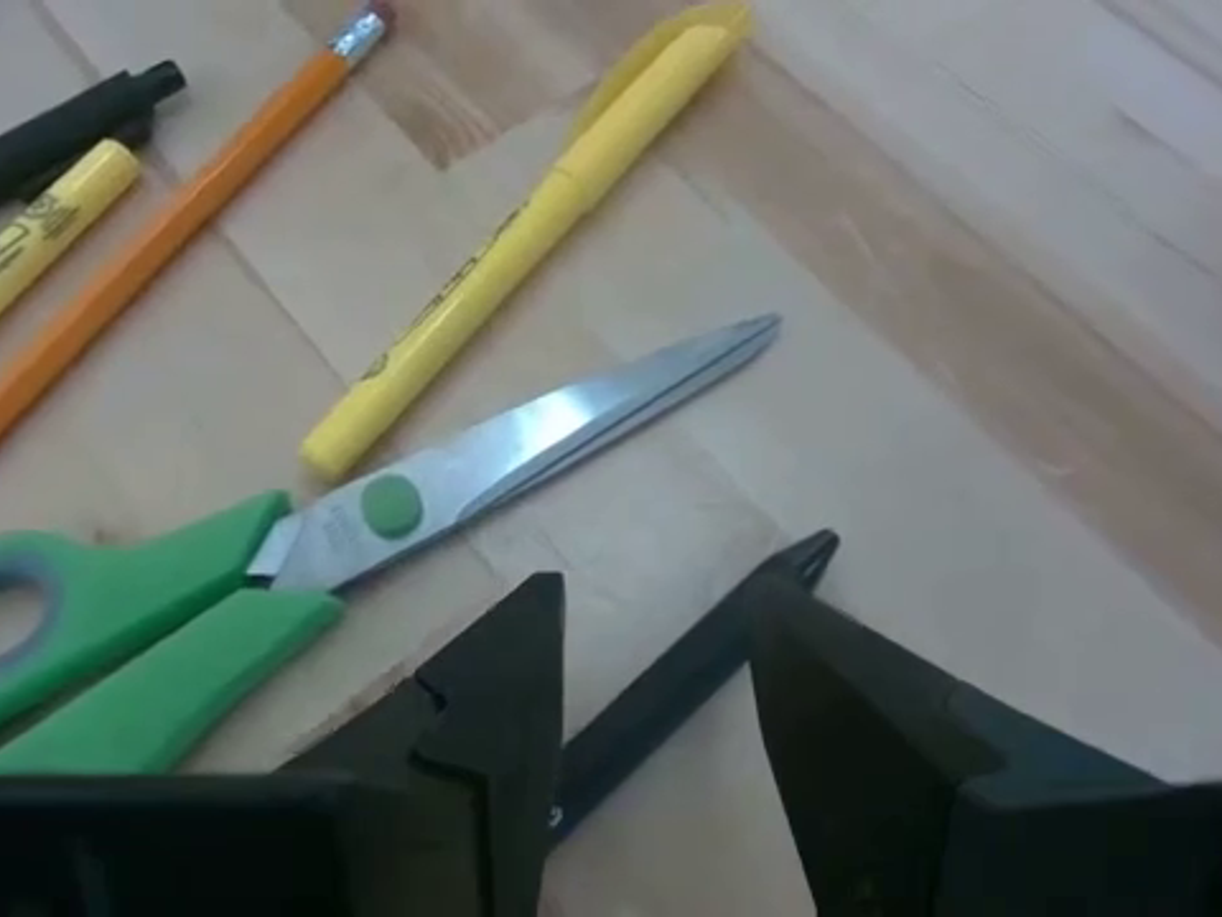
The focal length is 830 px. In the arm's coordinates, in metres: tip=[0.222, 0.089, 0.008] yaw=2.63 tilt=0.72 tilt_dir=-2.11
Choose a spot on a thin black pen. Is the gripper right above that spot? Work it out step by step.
Thin black pen: at (681, 683)
Going straight down, the gripper lands at: (637, 641)
Offset right in the image: about 0.007 m
Offset up in the image: about -0.006 m
Image right, in the arm's axes = (cos(yaw), sin(yaw)) = (cos(2.63), sin(2.63)) = (-0.872, 0.490)
Image up, in the arm's axes = (-sin(yaw), cos(yaw)) = (-0.490, -0.872)
Move = offset right * image right + offset up * image up = 0.007 * (-0.872, 0.490) + (-0.006) * (-0.490, -0.872) = (-0.003, 0.009) m
Target = tip + move = (0.222, 0.089) + (-0.003, 0.009) = (0.219, 0.098) m
Length of the move = sqrt((-0.003)^2 + 0.009^2) = 0.009 m
Lined up (within 0.02 m)? 0.009 < 0.02, so yes
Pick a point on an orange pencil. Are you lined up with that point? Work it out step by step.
Orange pencil: at (95, 281)
Going straight down, the gripper lands at: (637, 641)
Offset right in the image: about -0.104 m
Offset up in the image: about 0.068 m
Image right, in the arm's axes = (cos(yaw), sin(yaw)) = (cos(2.63), sin(2.63)) = (-0.872, 0.490)
Image up, in the arm's axes = (-sin(yaw), cos(yaw)) = (-0.490, -0.872)
Move = offset right * image right + offset up * image up = -0.104 * (-0.872, 0.490) + 0.068 * (-0.490, -0.872) = (0.057, -0.110) m
Target = tip + move = (0.222, 0.089) + (0.057, -0.110) = (0.279, -0.021) m
Length of the move = sqrt(0.057^2 + (-0.110)^2) = 0.124 m
Lined up (within 0.02 m)? 0.124 >= 0.02, so no
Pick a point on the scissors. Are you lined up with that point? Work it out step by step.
Scissors: at (95, 638)
Going straight down, the gripper lands at: (637, 641)
Offset right in the image: about -0.085 m
Offset up in the image: about -0.001 m
Image right, in the arm's axes = (cos(yaw), sin(yaw)) = (cos(2.63), sin(2.63)) = (-0.872, 0.490)
Image up, in the arm's axes = (-sin(yaw), cos(yaw)) = (-0.490, -0.872)
Move = offset right * image right + offset up * image up = -0.085 * (-0.872, 0.490) + (-0.001) * (-0.490, -0.872) = (0.075, -0.041) m
Target = tip + move = (0.222, 0.089) + (0.075, -0.041) = (0.297, 0.048) m
Length of the move = sqrt(0.075^2 + (-0.041)^2) = 0.085 m
Lined up (within 0.02 m)? 0.085 >= 0.02, so no
